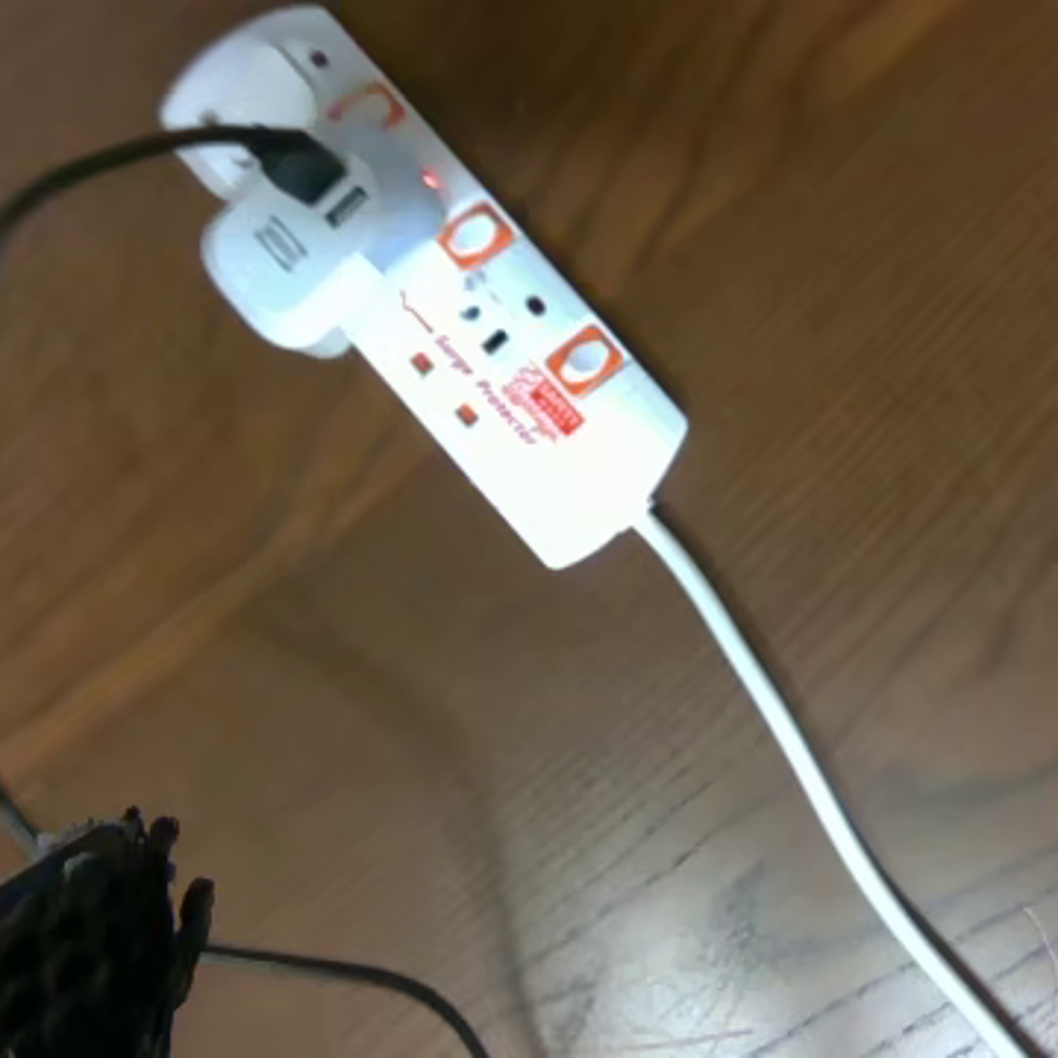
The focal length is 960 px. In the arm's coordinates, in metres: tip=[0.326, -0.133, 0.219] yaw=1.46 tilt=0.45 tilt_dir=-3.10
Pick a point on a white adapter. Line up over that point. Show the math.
White adapter: pixel (398, 265)
Going straight down, the gripper lands at: (668, 641)
Error right in the picture ≈ -0.080 m
Error up in the picture ≈ 0.117 m
Picture right, in the arm's axes = (cos(yaw), sin(yaw)) = (cos(1.46), sin(1.46)) = (0.111, 0.994)
Picture up, in the arm's axes = (-sin(yaw), cos(yaw)) = (-0.994, 0.111)
Move = error right · picture right + error up · picture up = -0.080 · (0.111, 0.994) + 0.117 · (-0.994, 0.111) = (-0.125, -0.067) m
New position = tip + move = (0.326, -0.133) + (-0.125, -0.067) = (0.201, -0.200) m
Distance to move = √((-0.125)² + (-0.067)²) = 0.142 m
Already lined up (within 0.02 m)? 0.142 ≥ 0.02, so no
